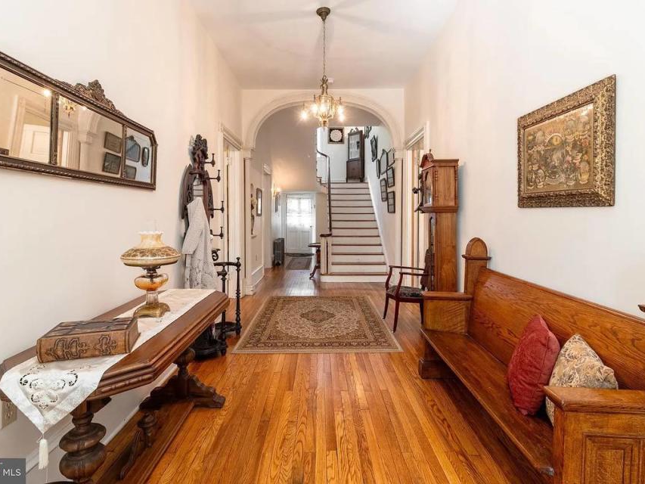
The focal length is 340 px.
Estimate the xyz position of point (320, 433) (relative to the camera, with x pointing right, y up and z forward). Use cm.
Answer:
(-1, -110, 192)

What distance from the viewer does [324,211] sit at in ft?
31.1

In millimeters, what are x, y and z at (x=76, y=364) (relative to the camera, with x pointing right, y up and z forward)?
(-826, -410, 1095)

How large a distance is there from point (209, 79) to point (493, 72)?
2726 mm

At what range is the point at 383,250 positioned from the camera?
748 centimetres

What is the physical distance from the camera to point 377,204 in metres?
8.71

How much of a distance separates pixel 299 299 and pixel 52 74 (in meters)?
4.11

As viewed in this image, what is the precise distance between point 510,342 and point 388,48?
11.4 feet

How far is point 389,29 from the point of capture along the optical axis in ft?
11.7

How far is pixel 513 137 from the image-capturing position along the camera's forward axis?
2307 millimetres

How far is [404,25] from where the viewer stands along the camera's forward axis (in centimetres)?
349

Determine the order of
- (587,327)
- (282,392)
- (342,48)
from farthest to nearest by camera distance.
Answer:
(342,48)
(282,392)
(587,327)

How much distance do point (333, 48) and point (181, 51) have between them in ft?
6.04

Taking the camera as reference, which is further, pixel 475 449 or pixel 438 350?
pixel 438 350

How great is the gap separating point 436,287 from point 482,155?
47.4 inches

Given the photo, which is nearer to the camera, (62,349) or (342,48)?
(62,349)

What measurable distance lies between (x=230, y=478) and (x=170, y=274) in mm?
1555

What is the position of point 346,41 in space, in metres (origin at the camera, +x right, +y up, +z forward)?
(0.27, 2.26, 3.80)

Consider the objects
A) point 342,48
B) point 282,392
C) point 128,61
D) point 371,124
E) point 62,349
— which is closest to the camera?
point 62,349

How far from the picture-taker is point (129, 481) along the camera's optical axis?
1.47 meters

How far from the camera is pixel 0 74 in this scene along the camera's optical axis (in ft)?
3.76

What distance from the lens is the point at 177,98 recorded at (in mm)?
2731

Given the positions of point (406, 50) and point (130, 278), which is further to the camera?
point (406, 50)
